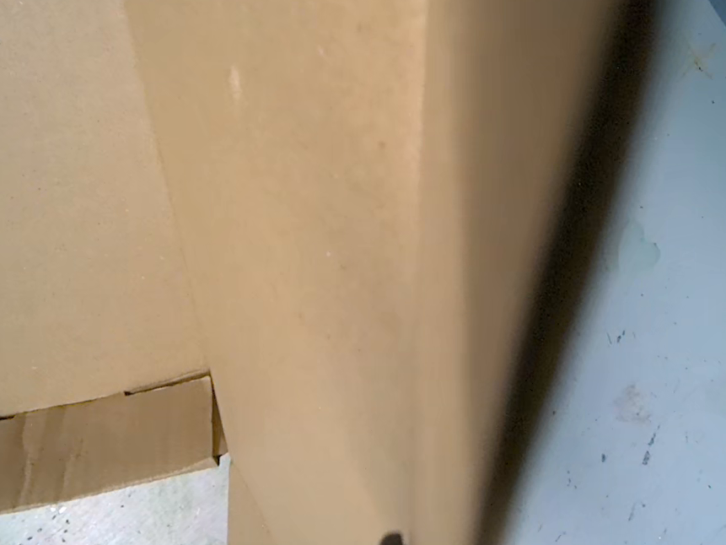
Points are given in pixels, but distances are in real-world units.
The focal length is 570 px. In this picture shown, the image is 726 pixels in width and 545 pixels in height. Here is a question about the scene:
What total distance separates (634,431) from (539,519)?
0.087 m

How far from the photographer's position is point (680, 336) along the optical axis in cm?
39.1

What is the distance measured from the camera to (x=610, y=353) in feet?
1.264

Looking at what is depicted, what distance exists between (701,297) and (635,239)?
0.065 m

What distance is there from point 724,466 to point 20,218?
461 millimetres

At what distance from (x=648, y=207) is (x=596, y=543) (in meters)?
0.219

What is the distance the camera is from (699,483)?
0.397m

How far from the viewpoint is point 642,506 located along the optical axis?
392mm

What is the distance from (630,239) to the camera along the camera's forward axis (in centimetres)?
38.4

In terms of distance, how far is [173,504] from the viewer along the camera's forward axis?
1.164 ft

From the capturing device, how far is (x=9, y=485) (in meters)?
0.304

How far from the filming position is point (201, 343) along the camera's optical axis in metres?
0.329

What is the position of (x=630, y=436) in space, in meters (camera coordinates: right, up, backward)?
(0.186, -0.106, -0.389)

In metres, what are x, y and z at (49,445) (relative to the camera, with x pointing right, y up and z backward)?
(-0.160, -0.082, -0.315)

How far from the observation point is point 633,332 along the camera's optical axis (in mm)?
387

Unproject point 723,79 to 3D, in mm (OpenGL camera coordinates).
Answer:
(263, 132, -388)
